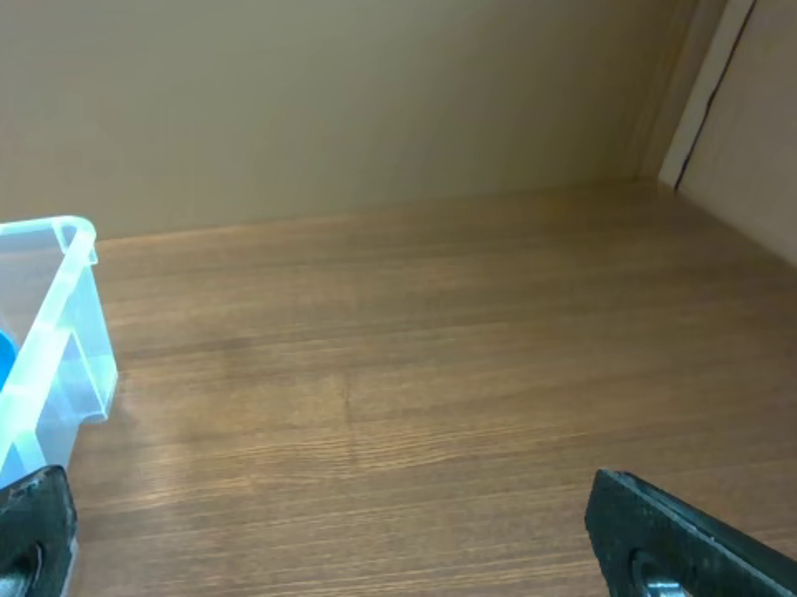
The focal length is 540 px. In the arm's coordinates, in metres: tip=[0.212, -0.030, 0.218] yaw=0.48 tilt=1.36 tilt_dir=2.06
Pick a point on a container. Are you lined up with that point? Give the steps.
Container: at (68, 334)
Where the gripper would land if lowered vertically: below the picture
Gap right in the picture ~ -0.182 m
Gap up in the picture ~ 0.207 m
Picture right, in the arm's axes = (cos(yaw), sin(yaw)) = (cos(0.48), sin(0.48)) = (0.887, 0.462)
Picture up, in the arm's axes = (-sin(yaw), cos(yaw)) = (-0.462, 0.887)
Move = gap right * picture right + gap up * picture up = -0.182 * (0.887, 0.462) + 0.207 * (-0.462, 0.887) = (-0.257, 0.100) m
Goal = tip + move = (0.212, -0.030) + (-0.257, 0.100) = (-0.045, 0.070) m
Length of the move = sqrt((-0.257)**2 + 0.100**2) = 0.276 m
Lined up (within 0.02 m)? 0.276 >= 0.02, so no
